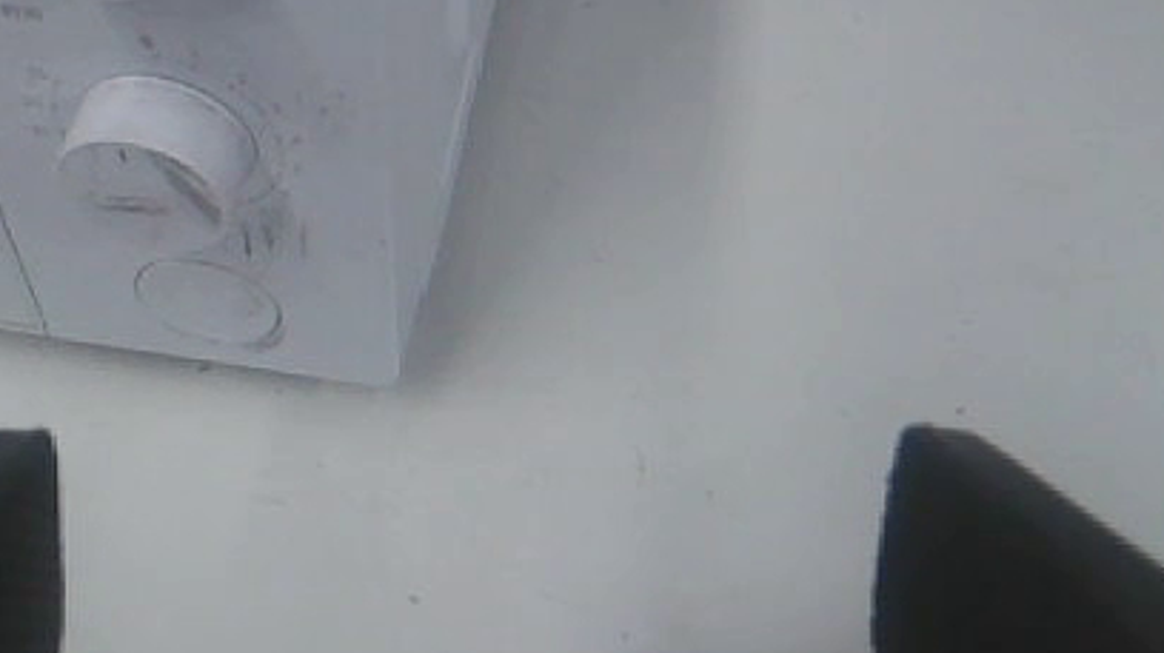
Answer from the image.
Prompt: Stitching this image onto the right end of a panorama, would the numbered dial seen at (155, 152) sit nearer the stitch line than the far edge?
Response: Yes.

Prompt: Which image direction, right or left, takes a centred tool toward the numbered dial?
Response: Left.

